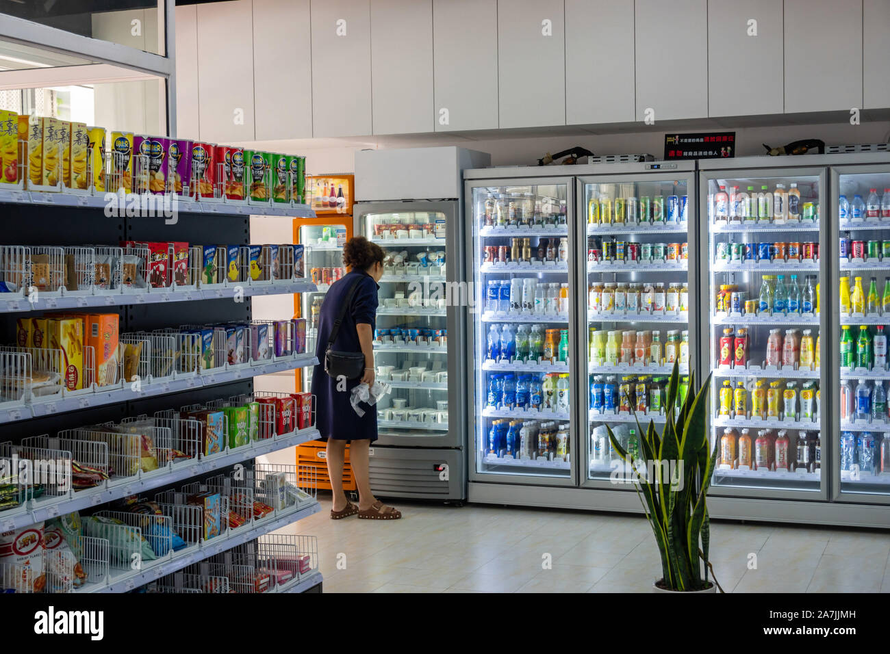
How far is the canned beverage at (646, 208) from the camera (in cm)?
647.7
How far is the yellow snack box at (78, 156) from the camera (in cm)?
321.9
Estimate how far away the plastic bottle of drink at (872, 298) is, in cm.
616.0
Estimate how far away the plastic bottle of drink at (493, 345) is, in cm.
692.2
